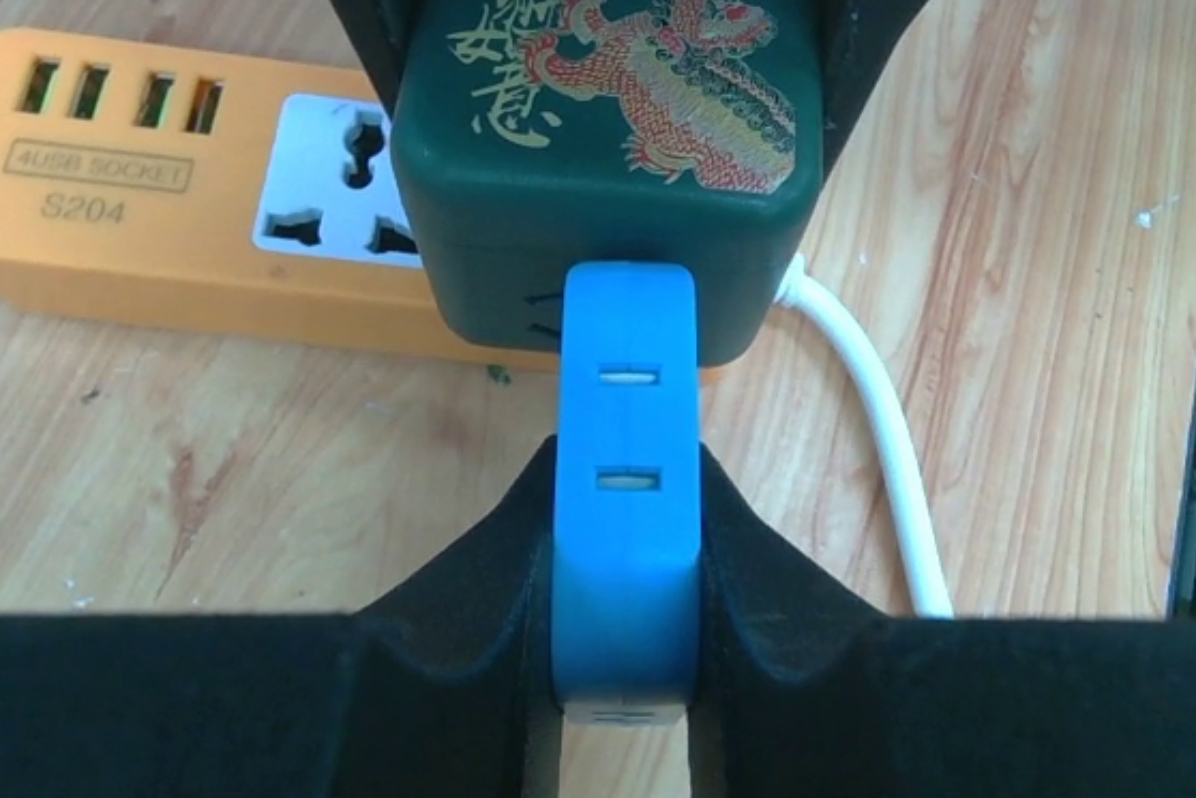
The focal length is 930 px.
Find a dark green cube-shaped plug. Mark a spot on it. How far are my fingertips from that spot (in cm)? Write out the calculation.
Where the fingertips would meet: at (631, 453), depth ~ 14.9 cm
Dark green cube-shaped plug: at (609, 93), depth ~ 11.7 cm
Ahead = object depth - fingertip depth = 11.7 - 14.9 = -3.2 cm
Right of the fingertips ~ -0.3 cm
Down from the fingertips ~ -4.9 cm
Total distance = sqrt(ahead**2 + right**2 + down**2) = sqrt((-3.2)**2 + (-0.3)**2 + (-4.9)**2) = 5.9 cm
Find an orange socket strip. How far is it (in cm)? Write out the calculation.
Position in the image: (93, 179)
Opposite edges: (226, 334), (260, 59)
Apparent size = sqrt((260 - 226)**2 + (334 - 59)**2) = 277 px
True size ~ 5.5 cm
Depth = focal length * true size / apparent size = 930 * 5.5 / 277 = 18.5 cm
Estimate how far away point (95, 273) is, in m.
0.17
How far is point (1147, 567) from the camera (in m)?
0.20
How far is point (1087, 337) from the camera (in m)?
0.22
